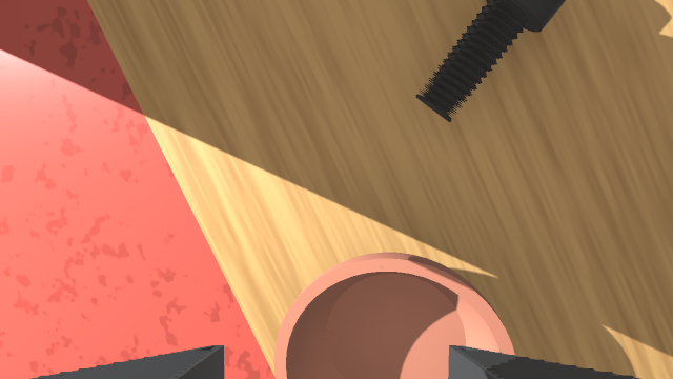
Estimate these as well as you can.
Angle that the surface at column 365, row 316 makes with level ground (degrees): 0
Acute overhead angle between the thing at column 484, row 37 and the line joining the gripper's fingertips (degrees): 54
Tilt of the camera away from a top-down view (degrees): 14
